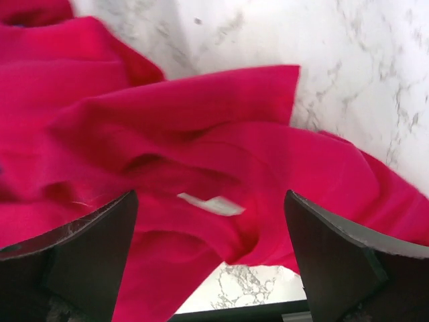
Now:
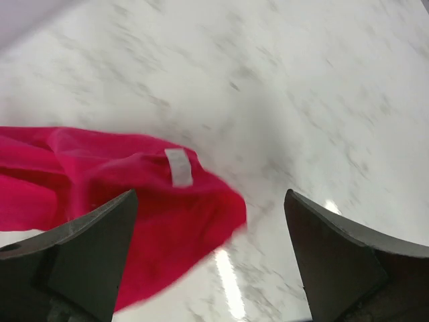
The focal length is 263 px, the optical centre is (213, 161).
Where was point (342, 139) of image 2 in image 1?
[397, 75]
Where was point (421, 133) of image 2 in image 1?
out of view
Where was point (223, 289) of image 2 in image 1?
hidden
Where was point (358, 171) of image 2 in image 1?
[407, 124]
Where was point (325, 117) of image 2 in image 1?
[382, 38]
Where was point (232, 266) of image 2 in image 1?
hidden
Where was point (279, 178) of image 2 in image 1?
[299, 119]
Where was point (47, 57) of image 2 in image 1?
out of view
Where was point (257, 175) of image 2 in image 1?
hidden
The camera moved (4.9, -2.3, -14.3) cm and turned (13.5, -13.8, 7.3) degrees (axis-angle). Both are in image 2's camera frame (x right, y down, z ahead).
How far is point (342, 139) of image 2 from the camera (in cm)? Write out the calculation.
Match in image 1: (397, 75)
Lens distortion: small
With the camera's turn undone = (397, 75) rotated by (-13.5, 13.8, -7.3) degrees = (483, 98)
Parallax in x = 483 - 342 = 141 px
Pixels from centre = 483 - 213 = 270 px
Depth = (focal length × move right - pixels from centre × move ahead) / parallax = (263 × 4.9 - 270 × (-14.3)) / 141 = (1288.7 - (-3861)) / 141 = 5149.7 / 141 = 36.5 cm
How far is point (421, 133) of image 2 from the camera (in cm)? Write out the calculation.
Match in image 1: out of view, so can't triangulate
Depth ≈ 33.3 cm
